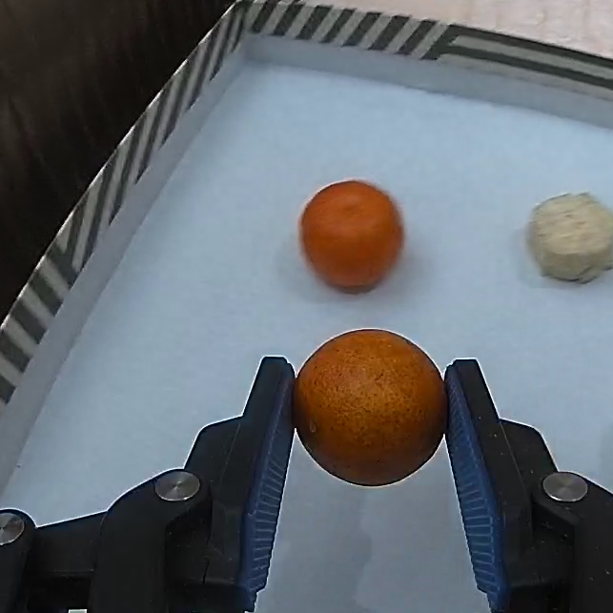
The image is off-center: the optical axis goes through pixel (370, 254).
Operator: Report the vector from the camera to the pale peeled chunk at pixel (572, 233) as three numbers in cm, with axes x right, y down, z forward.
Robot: [6.9, -0.2, 18.8]
